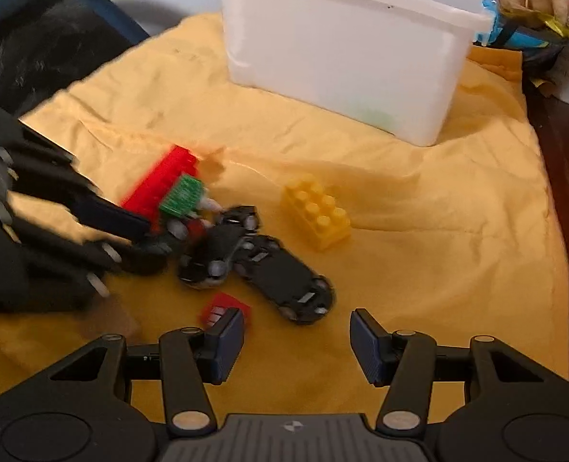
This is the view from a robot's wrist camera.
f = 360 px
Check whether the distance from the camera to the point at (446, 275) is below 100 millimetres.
No.
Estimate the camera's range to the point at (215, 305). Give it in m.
Approximately 0.174 metres.
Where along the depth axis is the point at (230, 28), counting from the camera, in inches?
Approximately 12.1 inches.
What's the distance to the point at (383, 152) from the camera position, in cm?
Approximately 28.3 centimetres.
